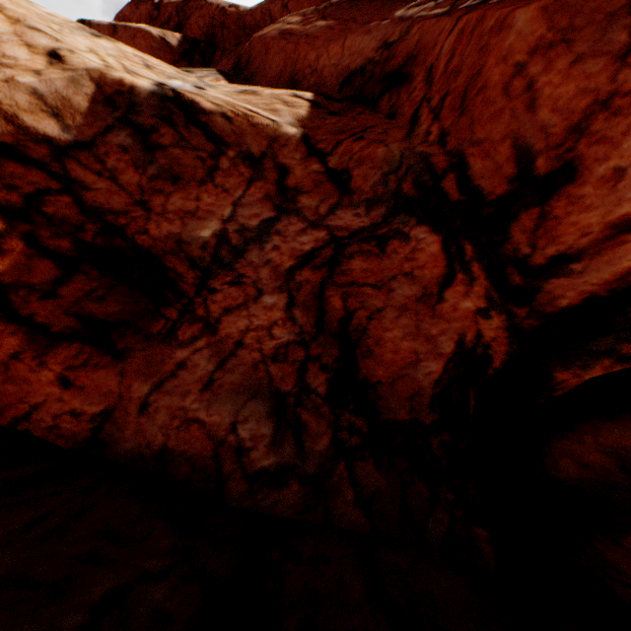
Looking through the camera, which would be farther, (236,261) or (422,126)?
(422,126)

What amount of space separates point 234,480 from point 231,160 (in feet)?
15.7

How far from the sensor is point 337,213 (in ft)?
16.9

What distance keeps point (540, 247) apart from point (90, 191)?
629cm

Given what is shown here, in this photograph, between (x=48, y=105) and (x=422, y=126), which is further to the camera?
(x=422, y=126)

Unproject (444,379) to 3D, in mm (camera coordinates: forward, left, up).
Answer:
(4773, -1947, -962)

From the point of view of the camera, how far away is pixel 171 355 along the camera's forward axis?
4.51 meters

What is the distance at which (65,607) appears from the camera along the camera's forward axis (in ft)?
8.45

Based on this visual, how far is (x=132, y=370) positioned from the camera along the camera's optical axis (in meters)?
4.56

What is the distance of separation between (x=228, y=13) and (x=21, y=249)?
16.0m

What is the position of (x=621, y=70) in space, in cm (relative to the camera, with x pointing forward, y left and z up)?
(341, -331, 265)

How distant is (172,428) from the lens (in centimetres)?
432

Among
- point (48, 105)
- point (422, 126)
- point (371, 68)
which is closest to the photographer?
point (48, 105)

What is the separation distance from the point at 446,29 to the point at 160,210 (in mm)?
5368

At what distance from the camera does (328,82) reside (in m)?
7.42

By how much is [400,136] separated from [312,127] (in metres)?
1.56

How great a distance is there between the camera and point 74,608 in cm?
259

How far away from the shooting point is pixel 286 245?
4.91 m

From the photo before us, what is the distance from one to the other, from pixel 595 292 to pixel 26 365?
7.53 m

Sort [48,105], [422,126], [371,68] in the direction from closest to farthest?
[48,105] → [422,126] → [371,68]

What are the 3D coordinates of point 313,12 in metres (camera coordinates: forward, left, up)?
(10.18, 0.08, 9.78)

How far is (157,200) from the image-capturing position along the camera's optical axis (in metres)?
4.71

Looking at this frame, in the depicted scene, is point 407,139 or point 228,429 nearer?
point 228,429
